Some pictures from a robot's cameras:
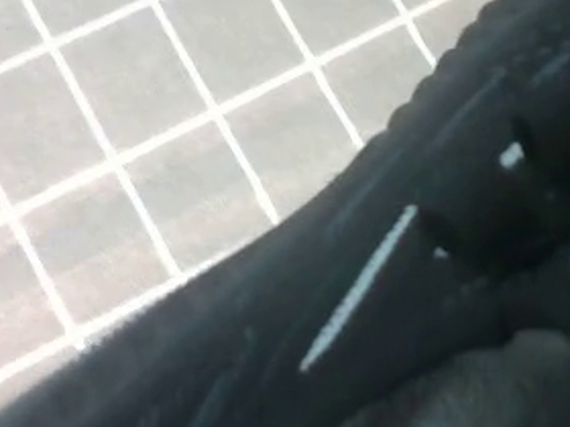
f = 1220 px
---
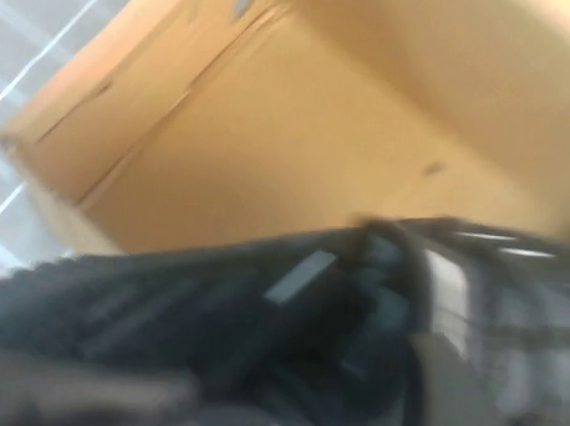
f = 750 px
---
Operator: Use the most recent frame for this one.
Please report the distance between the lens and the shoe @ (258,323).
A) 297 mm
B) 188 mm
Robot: B) 188 mm
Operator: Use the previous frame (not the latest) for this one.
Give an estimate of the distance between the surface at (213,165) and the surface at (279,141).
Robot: 25 mm
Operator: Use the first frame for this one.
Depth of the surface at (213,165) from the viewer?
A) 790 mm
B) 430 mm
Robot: B) 430 mm
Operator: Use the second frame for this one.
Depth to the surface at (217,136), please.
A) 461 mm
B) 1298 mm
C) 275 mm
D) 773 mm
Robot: A) 461 mm
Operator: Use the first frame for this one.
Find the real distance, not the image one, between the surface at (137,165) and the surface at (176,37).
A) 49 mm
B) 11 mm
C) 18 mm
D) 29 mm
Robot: A) 49 mm
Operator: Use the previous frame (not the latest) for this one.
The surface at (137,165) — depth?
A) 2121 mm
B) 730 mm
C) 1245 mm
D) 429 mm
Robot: D) 429 mm
